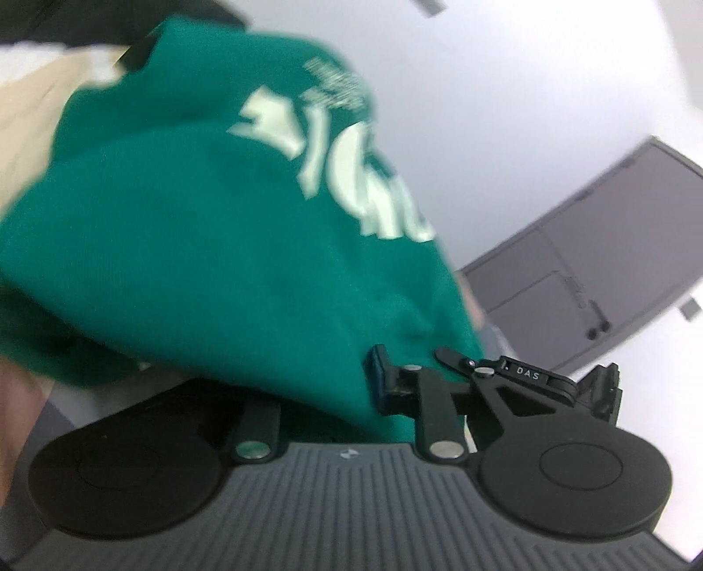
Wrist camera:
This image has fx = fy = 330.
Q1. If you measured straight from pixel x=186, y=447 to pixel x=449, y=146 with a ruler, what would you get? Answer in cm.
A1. About 177.2 cm, straight-line.

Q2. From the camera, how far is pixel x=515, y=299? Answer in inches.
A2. Its depth is about 65.5 in.

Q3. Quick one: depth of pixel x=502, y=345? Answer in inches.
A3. It's roughly 32.8 in from the lens.

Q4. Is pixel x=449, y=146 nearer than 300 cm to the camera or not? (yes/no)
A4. yes

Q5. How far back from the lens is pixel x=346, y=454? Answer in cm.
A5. The camera is 6.2 cm from pixel x=346, y=454.

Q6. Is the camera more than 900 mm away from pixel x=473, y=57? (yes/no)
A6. yes

